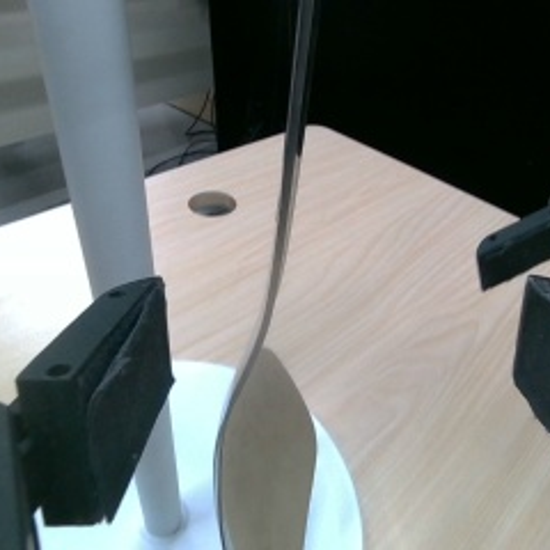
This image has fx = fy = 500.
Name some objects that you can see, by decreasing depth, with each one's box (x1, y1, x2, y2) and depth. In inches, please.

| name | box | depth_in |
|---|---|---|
| white stand | [39, 362, 362, 550] | 12.5 |
| white stand | [30, 0, 183, 536] | 4.3 |

